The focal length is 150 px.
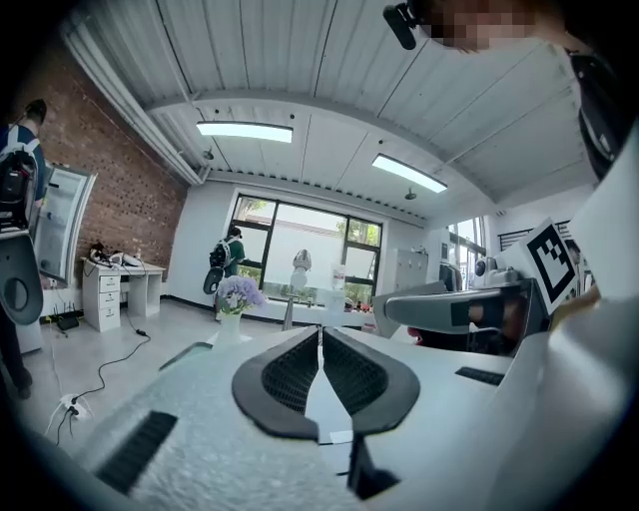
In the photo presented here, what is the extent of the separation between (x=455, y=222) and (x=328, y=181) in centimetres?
293.5

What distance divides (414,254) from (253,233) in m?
3.559

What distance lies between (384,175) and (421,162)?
2.131ft

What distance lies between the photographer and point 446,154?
144.5cm

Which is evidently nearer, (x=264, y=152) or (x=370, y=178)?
(x=264, y=152)

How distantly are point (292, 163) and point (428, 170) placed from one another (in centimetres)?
224.8

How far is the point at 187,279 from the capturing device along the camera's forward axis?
2.439 meters

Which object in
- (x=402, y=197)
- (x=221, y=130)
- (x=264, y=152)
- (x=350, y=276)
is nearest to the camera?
(x=221, y=130)

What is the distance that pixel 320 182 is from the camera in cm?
283.9

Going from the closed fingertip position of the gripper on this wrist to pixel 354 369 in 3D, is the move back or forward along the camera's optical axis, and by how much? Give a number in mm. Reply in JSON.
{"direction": "back", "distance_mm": 31}

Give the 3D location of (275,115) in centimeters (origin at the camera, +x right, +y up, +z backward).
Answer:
(-54.7, 169.3, -142.3)

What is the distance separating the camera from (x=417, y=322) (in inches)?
3.65

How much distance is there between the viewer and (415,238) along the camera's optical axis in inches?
141.19

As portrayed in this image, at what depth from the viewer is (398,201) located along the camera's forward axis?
299.3cm

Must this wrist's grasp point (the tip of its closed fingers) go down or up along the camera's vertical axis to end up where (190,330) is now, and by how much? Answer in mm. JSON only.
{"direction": "down", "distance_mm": 1063}

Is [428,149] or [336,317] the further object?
[336,317]

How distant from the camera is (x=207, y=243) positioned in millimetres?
2591

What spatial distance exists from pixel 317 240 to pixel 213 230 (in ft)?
7.223

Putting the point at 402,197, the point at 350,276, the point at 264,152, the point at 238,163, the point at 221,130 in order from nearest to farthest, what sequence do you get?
the point at 221,130, the point at 264,152, the point at 238,163, the point at 402,197, the point at 350,276

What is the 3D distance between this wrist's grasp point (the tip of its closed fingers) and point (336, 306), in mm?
2685

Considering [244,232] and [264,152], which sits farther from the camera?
[244,232]

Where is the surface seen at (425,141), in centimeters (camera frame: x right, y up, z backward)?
(132.9, 140.1, -138.9)

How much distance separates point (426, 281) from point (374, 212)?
219.6 cm

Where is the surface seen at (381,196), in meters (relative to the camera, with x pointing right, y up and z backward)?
(1.317, 1.204, -2.943)

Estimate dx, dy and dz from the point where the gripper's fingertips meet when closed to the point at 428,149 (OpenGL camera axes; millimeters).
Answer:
(1330, 1327, -1274)

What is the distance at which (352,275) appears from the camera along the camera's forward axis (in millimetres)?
3480

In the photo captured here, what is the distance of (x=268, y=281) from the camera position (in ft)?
10.023
